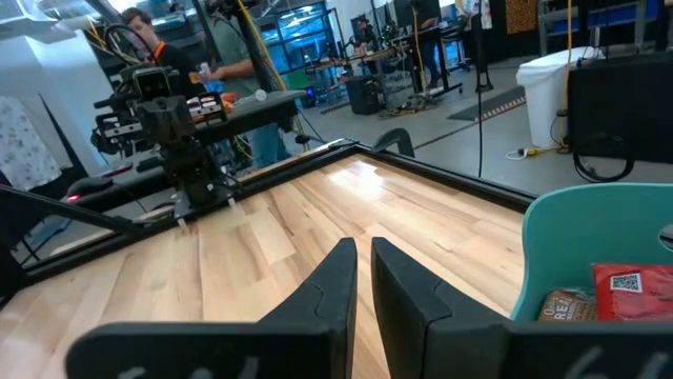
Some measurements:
how much the gripper must go left-right, up-down and front-back for touching the red popcorn bag at (634, 285)?
A: 159 mm to the right, 60 mm up, 64 mm forward B: 159 mm to the right, 60 mm down, 64 mm forward C: 159 mm to the left, 60 mm up, 64 mm forward D: 159 mm to the left, 60 mm down, 64 mm forward

B

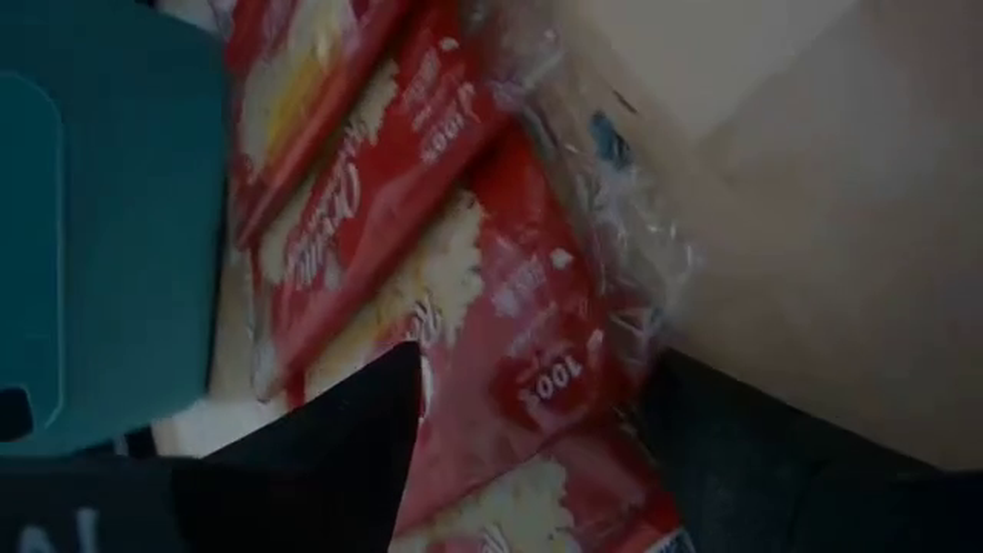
how much the gripper must go left-right, up-down and front-back for touching the red popcorn bag at (427, 117)?
A: 28 mm to the right, 51 mm up, 39 mm forward B: 28 mm to the left, 51 mm up, 39 mm forward C: 28 mm to the right, 51 mm down, 39 mm forward D: 28 mm to the left, 51 mm down, 39 mm forward

B

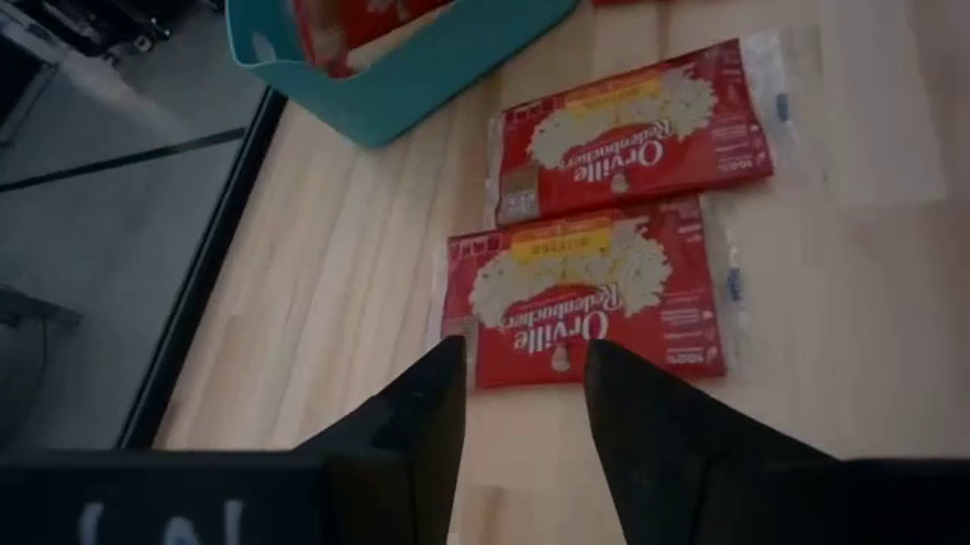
how much the gripper must go left-right, up-down and front-back for touching the top popcorn bag at (652, 133)?
A: 86 mm to the left, 36 mm down, 204 mm forward B: 86 mm to the right, 36 mm up, 204 mm forward C: 86 mm to the right, 36 mm down, 204 mm forward D: 86 mm to the left, 36 mm up, 204 mm forward

B

